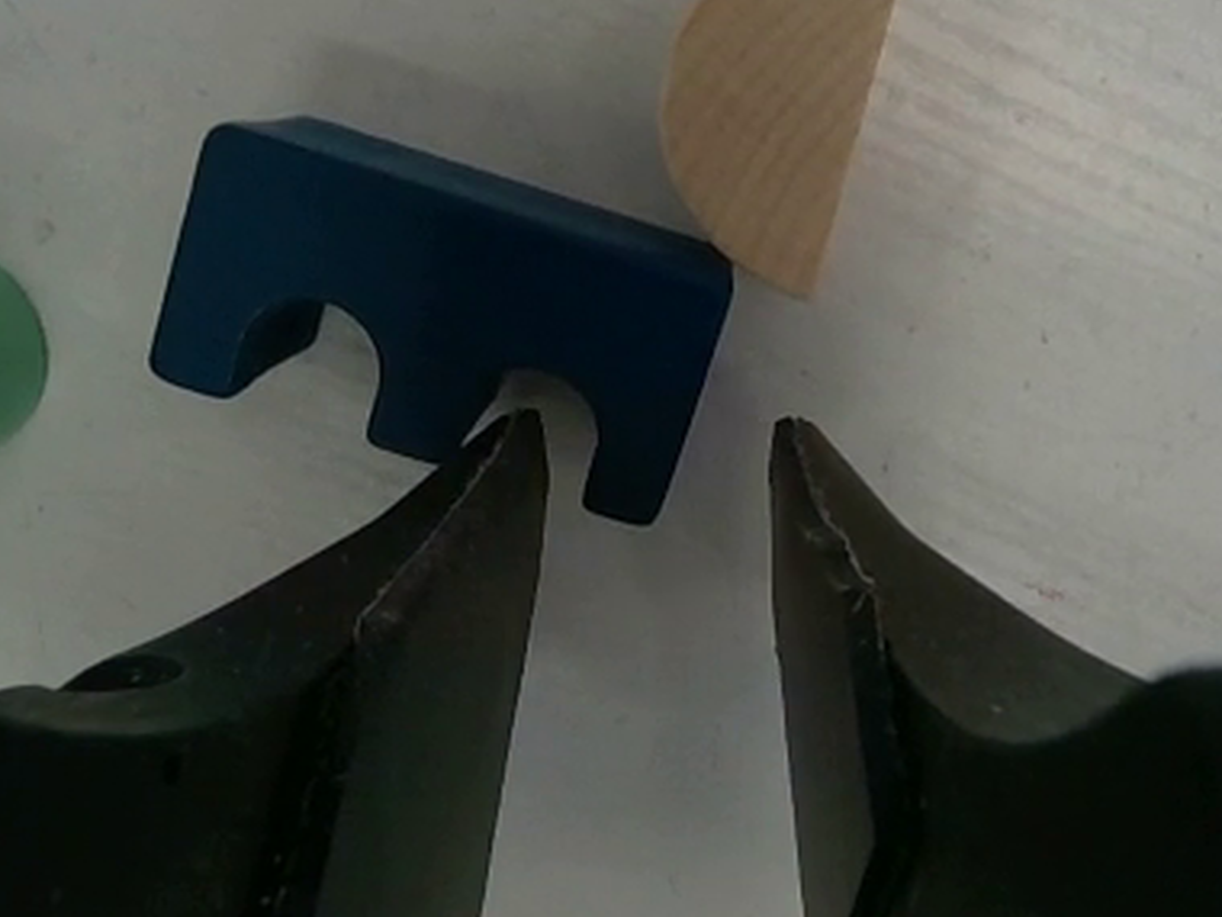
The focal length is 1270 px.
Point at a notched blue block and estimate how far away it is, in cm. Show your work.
Pixel: (474, 275)
Edge pixels: (181, 232), (698, 389)
Apparent size = √((698 - 181)² + (389 - 232)²) = 540 px
True size ≈ 6.0 cm
Depth = focal length × true size / apparent size = 1270 × 6.0 / 540 = 14.1 cm
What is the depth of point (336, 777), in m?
0.070
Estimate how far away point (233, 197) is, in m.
0.139
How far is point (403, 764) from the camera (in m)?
0.085
